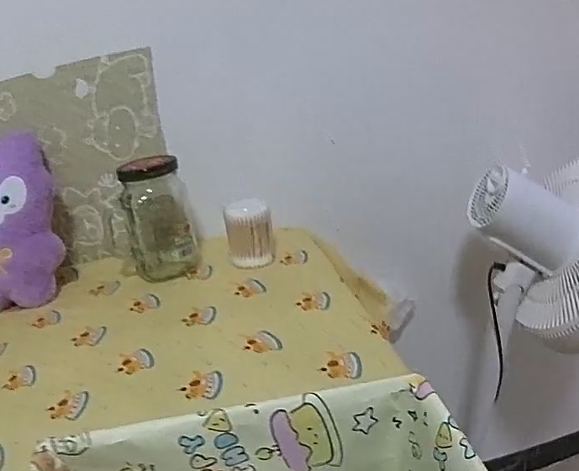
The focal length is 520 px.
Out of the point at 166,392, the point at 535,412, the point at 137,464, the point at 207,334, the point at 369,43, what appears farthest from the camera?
the point at 535,412

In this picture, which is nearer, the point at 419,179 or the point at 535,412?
the point at 419,179

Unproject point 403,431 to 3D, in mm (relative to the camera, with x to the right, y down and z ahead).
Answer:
(61, 97, 248)

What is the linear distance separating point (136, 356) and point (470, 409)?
0.764 metres

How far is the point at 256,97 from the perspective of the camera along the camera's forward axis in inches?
26.85

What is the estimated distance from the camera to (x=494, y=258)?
85.4 centimetres

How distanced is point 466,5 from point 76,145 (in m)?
0.593

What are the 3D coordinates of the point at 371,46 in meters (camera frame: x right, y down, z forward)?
(0.119, -0.268, 0.693)

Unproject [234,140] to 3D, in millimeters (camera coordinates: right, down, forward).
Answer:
(-72, -131, 695)

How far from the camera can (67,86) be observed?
0.617 metres

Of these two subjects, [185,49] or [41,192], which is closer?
[41,192]

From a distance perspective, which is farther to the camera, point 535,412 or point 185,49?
point 535,412

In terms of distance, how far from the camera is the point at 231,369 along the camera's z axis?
1.400 feet

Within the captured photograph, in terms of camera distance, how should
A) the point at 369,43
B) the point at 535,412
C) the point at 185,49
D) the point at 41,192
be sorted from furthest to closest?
the point at 535,412 → the point at 369,43 → the point at 185,49 → the point at 41,192

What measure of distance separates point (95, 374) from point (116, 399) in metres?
0.049

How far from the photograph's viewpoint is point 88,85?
62.4 centimetres

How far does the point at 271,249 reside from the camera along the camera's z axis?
635 mm

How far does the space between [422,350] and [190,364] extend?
560 mm

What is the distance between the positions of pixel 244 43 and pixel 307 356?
1.396 feet

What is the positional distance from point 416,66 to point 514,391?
68.7cm

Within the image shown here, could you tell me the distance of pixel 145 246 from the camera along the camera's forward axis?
59.6 centimetres

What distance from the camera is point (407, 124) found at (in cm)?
74.2

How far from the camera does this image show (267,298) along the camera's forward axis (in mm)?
545
